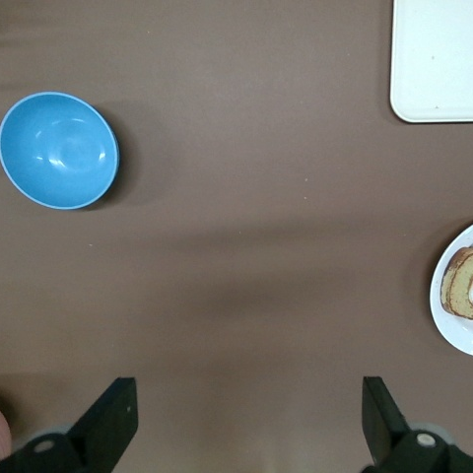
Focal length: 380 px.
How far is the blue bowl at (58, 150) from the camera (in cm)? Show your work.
Real size ~ 13.3 cm
Edge pixels: (18, 189), (97, 111)
Size in pixels = sqrt((97 - 18)**2 + (189 - 111)**2) = 111 px
Distance = focal length * real size / size in pixels = 380 * 13.3 / 111 = 45.5 cm
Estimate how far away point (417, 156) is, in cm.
52.4
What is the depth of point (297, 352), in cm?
58.0
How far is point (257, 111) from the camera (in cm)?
49.9
